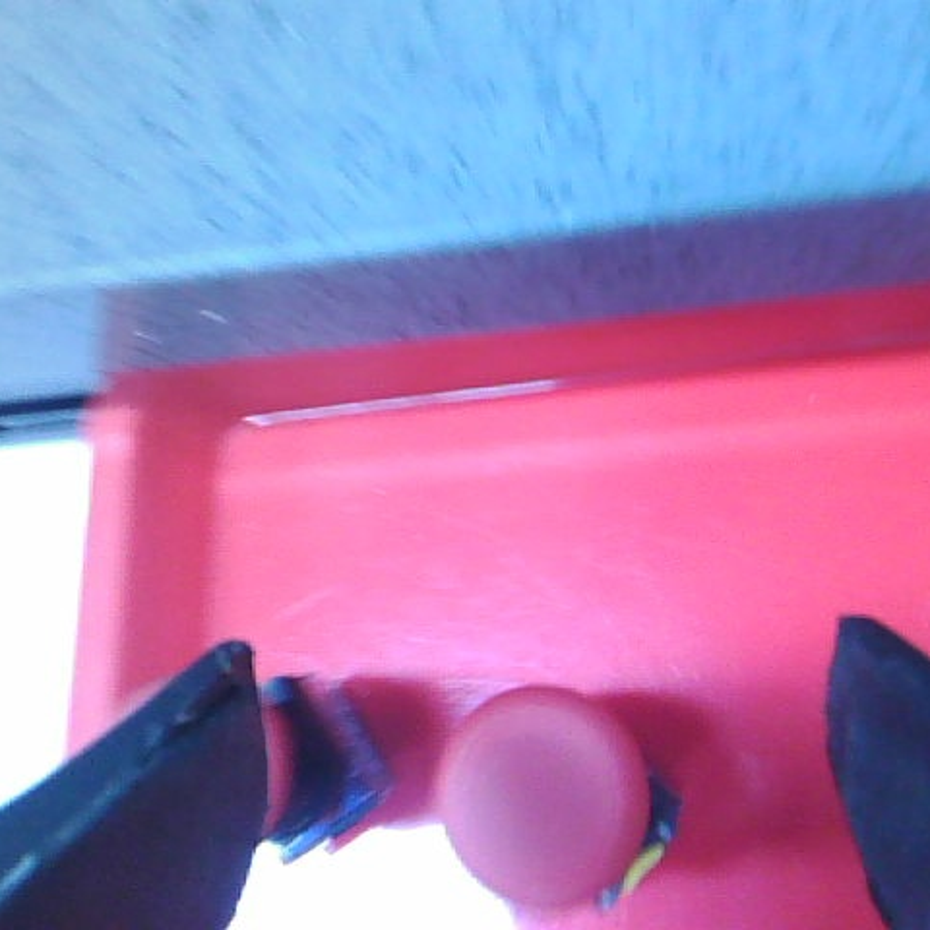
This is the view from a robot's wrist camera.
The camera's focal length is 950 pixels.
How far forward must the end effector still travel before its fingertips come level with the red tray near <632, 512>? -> about 0.133 m
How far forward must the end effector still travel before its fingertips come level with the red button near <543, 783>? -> about 0.035 m
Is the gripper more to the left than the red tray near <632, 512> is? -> yes
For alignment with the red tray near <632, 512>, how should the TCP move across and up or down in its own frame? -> right 0.022 m, down 0.035 m
